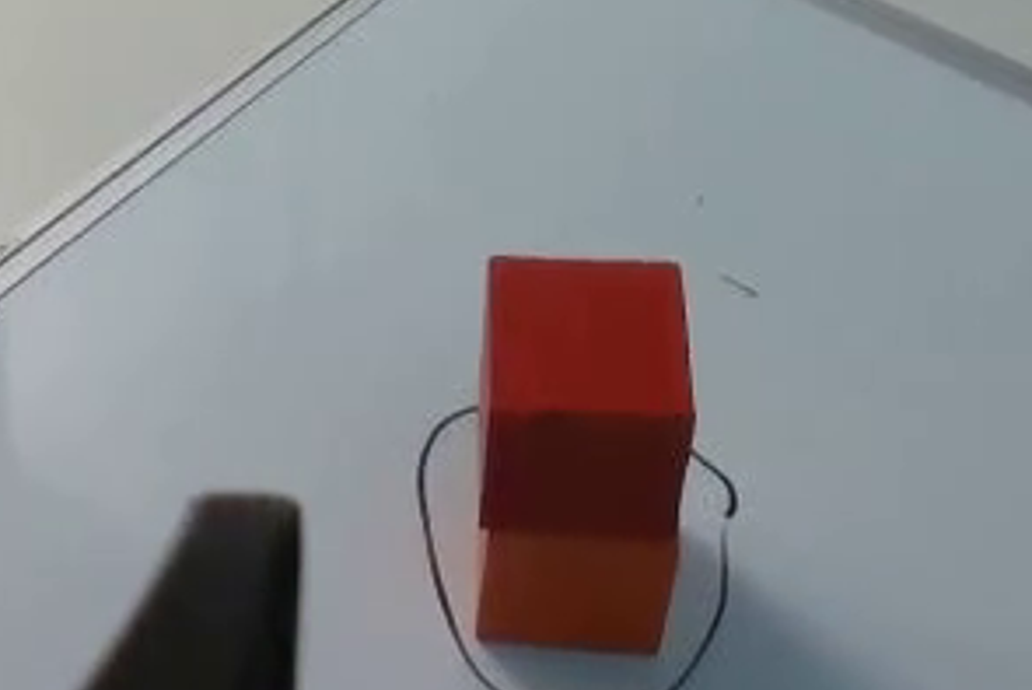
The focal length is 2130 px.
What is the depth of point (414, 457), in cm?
61.7
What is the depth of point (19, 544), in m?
0.594
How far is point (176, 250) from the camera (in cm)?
68.0
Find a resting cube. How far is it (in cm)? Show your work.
Location: (589, 383)
Edges: (482, 451), (688, 458)
Span in the image = √((688 - 482)² + (458 - 451)²) = 206 px
Real span ≈ 4.9 cm
Depth = focal length · real span / span in the image = 2130 · 4.9 / 206 = 50.7 cm
